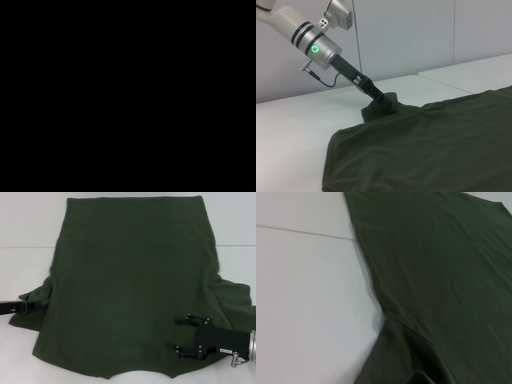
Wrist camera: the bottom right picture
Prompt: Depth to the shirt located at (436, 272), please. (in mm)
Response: 362 mm

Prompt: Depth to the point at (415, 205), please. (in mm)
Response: 500 mm

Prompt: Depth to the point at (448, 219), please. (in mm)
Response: 513 mm

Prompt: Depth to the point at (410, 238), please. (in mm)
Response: 403 mm

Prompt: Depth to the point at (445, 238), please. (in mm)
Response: 449 mm

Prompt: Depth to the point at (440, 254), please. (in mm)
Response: 403 mm

